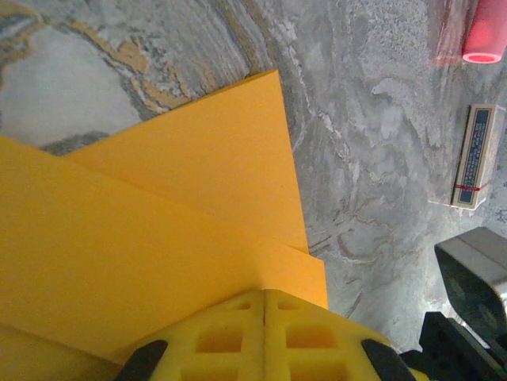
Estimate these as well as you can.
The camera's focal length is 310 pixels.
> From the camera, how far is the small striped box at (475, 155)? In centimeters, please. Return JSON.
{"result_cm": 25.9}
